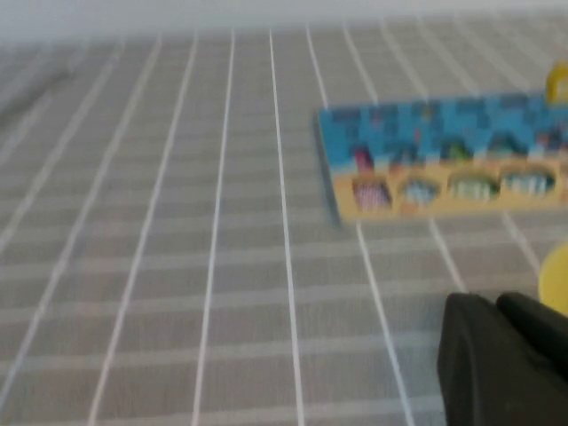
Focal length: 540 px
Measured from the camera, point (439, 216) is 368 mm away.
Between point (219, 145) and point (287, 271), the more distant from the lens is point (219, 145).
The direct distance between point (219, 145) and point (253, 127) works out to 42 mm.
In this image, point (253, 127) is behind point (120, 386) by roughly 224 mm.
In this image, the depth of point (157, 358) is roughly 290 mm.
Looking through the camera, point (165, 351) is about 294 mm away.
